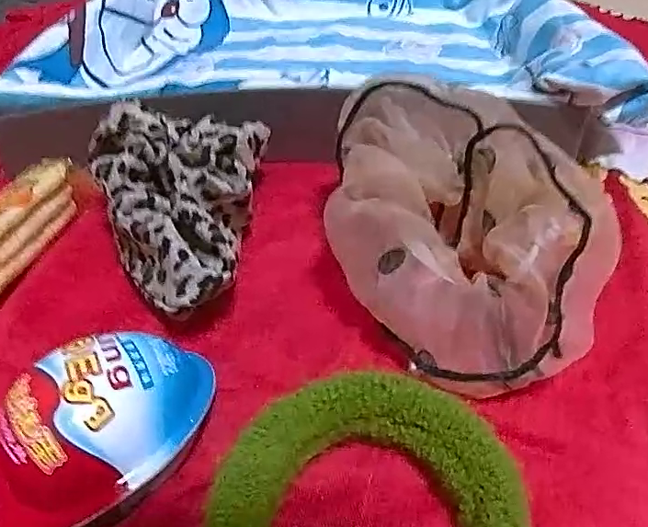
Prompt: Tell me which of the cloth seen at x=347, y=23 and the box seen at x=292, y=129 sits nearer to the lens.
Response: The box

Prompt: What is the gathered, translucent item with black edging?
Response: A sheer scrunchie

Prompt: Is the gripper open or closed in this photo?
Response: This cannot be determined, as no gripper fingers or jaws are clearly visible.

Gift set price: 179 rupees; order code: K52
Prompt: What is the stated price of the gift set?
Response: The stated price of the gift set is 179 rupees.

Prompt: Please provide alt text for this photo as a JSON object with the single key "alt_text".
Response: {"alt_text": "Assorted small items on a red fabric surface, with a blue and white striped cloth behind them."}

